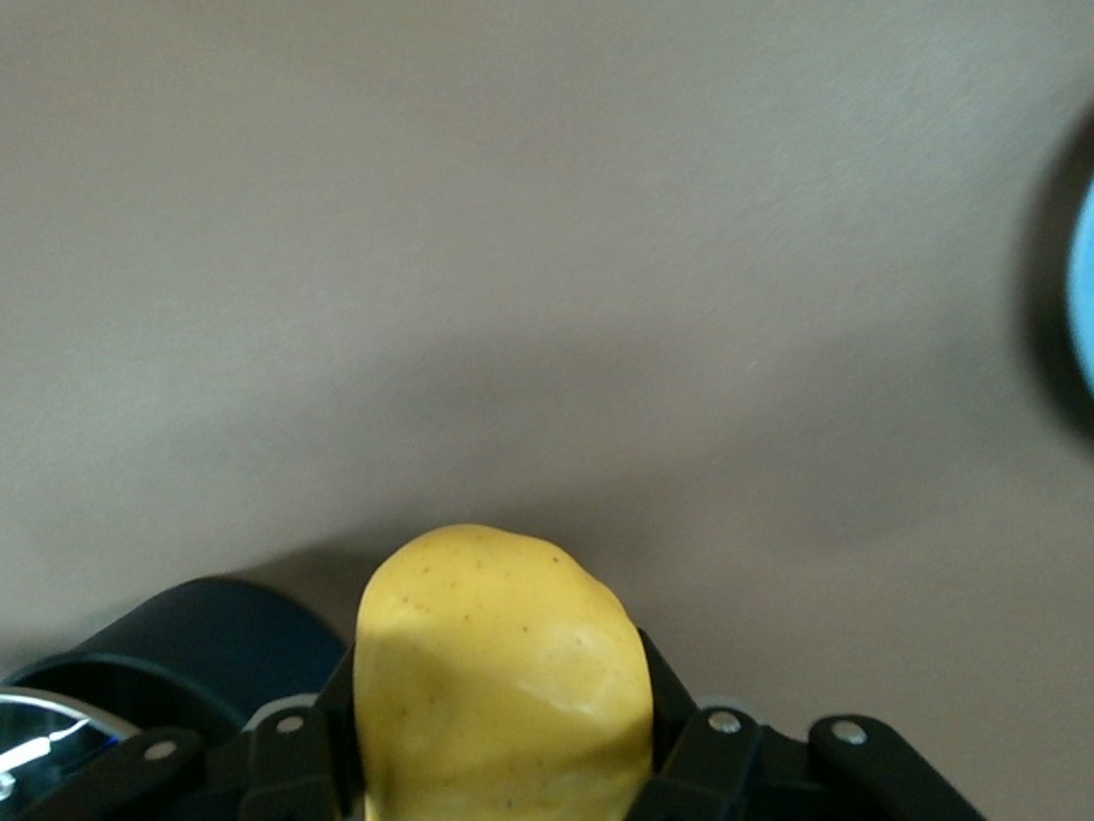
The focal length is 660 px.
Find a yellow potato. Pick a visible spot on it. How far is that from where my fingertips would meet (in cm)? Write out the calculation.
Where the fingertips would meet: at (507, 654), depth ≈ 16.4 cm
Yellow potato: at (503, 700), depth ≈ 11.4 cm
Forward = object depth - fingertip depth = 11.4 - 16.4 = -5.0 cm
Right of the fingertips ≈ 0.3 cm
Down from the fingertips ≈ -1.0 cm
Straight-line distance = √(forward² + right² + down²) = √((-5.0)² + 0.3² + (-1.0)²) = 5.1 cm
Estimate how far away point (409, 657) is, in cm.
11.9
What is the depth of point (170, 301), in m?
0.32
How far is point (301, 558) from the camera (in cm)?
33.8
